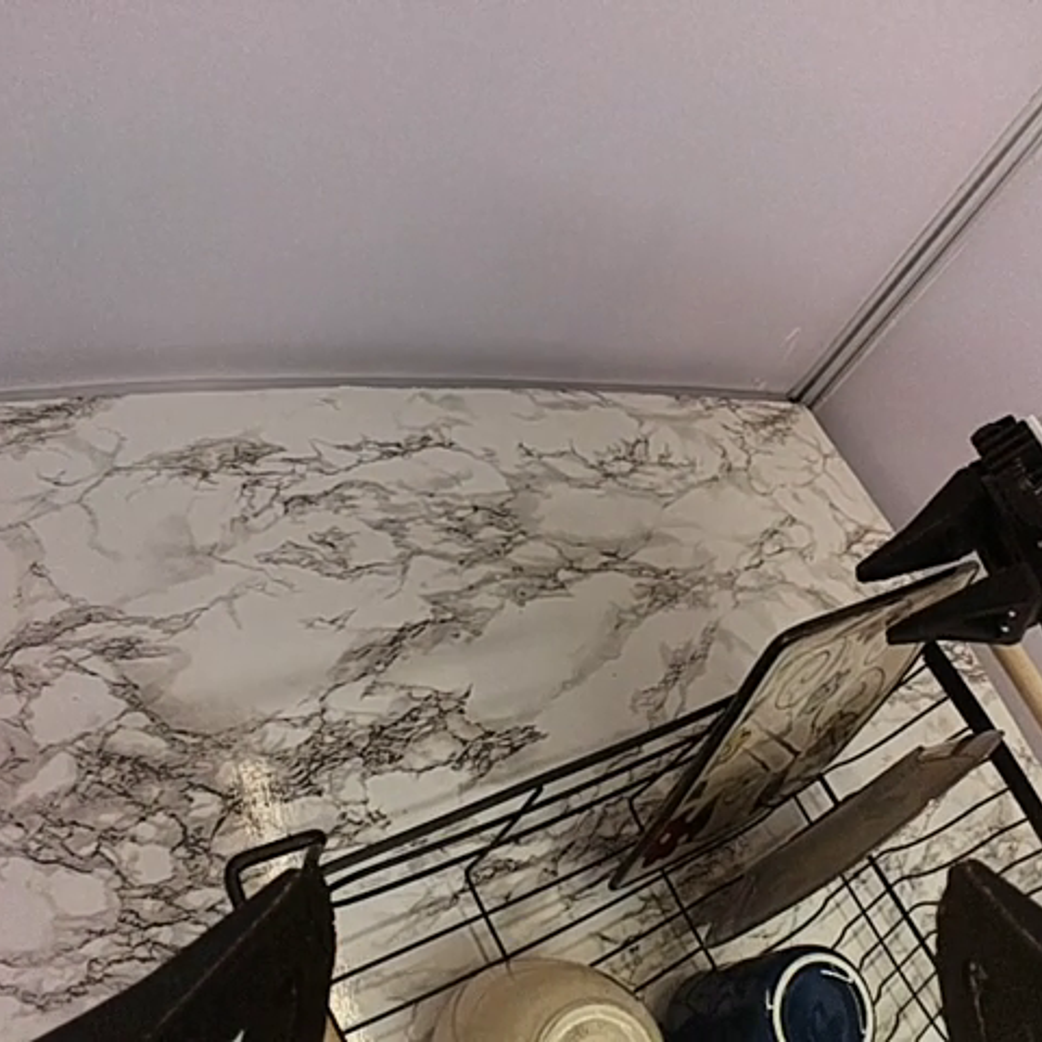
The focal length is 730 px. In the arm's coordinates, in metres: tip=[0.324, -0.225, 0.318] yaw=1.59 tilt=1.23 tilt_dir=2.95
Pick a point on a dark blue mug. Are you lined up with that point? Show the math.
Dark blue mug: pixel (793, 993)
Spot straight below the gripper: (334, 1015)
Offset right in the image: about 0.201 m
Offset up in the image: about 0.017 m
Image right, in the arm's axes = (cos(yaw), sin(yaw)) = (cos(1.59), sin(1.59)) = (-0.019, 1.000)
Image up, in the arm's axes = (-sin(yaw), cos(yaw)) = (-1.000, -0.019)
Move = offset right * image right + offset up * image up = 0.201 * (-0.019, 1.000) + 0.017 * (-1.000, -0.019) = (-0.021, 0.201) m
Goal = tip + move = (0.324, -0.225) + (-0.021, 0.201) = (0.303, -0.024) m
Length of the move = sqrt((-0.021)^2 + 0.201^2) = 0.202 m
Lined up (within 0.02 m)? 0.202 >= 0.02, so no
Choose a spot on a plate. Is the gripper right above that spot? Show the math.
Plate: pixel (821, 678)
Spot straight below the gripper: (334, 1015)
Offset right in the image: about 0.172 m
Offset up in the image: about 0.153 m
Image right, in the arm's axes = (cos(yaw), sin(yaw)) = (cos(1.59), sin(1.59)) = (-0.019, 1.000)
Image up, in the arm's axes = (-sin(yaw), cos(yaw)) = (-1.000, -0.019)
Move = offset right * image right + offset up * image up = 0.172 * (-0.019, 1.000) + 0.153 * (-1.000, -0.019) = (-0.156, 0.169) m
Goal = tip + move = (0.324, -0.225) + (-0.156, 0.169) = (0.168, -0.056) m
Length of the move = sqrt((-0.156)^2 + 0.169^2) = 0.230 m
Lined up (within 0.02 m)? 0.230 >= 0.02, so no
